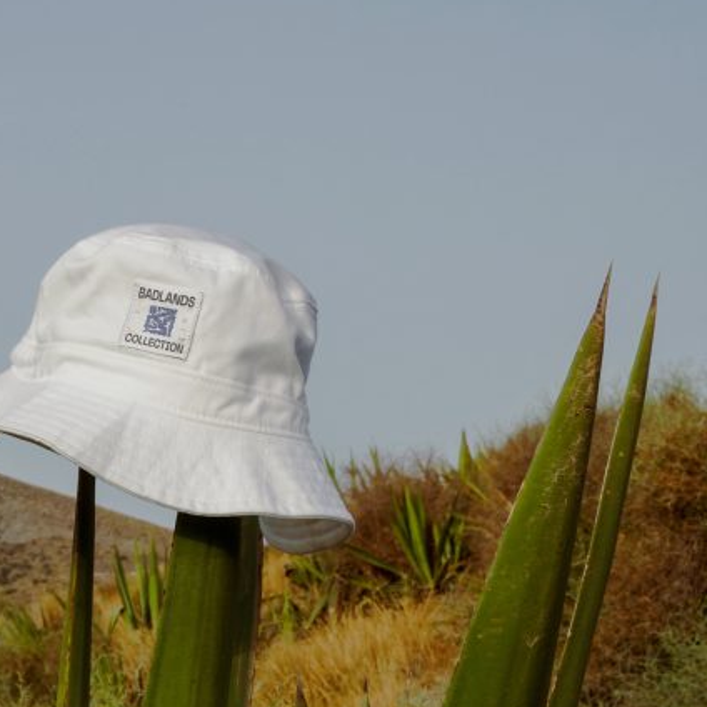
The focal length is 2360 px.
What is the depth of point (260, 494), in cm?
170.3
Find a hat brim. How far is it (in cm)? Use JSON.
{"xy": [159, 456], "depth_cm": 172.6}
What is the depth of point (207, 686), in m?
1.70
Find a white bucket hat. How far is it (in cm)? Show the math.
Pixel: (169, 381)
Edge pixels: (32, 324), (349, 514)
Apparent size = √((349 − 32)² + (514 − 324)²) = 370 px
Physical size ≈ 28.2 cm
Distance = focal length × physical size ÷ apparent size = 2360 × 28.2 ÷ 370 = 179.9 cm
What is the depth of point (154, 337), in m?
1.80
